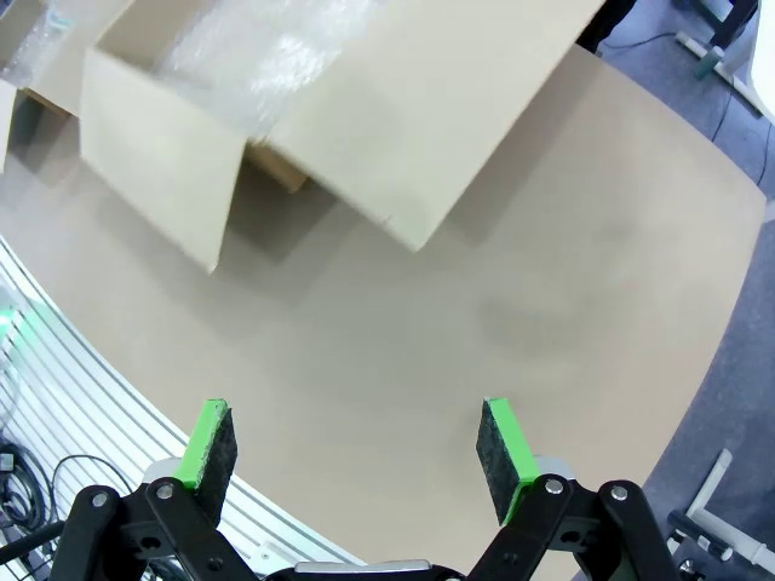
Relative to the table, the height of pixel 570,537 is 12.0 in.
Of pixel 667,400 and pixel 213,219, pixel 213,219 is higher.
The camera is 15.9 in above the table.
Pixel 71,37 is 2.8 in above the table.
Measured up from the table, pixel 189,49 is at 1.5 in.
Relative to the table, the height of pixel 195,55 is 1.5 in.
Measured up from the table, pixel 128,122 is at 5.0 in.
